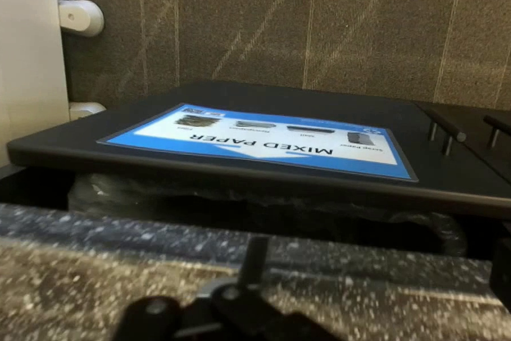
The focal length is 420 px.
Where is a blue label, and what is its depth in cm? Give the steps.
Location: (328, 145)
Opposite edges: (141, 123), (402, 154)
Apparent size = √((402 - 141)² + (154 - 123)²) = 263 px
Actual size ≈ 28.5 cm
Depth = focal length · actual size / apparent size = 420 · 28.5 / 263 = 45.5 cm
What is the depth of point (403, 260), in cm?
20.4
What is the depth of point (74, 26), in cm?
93.9
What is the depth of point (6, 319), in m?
0.197
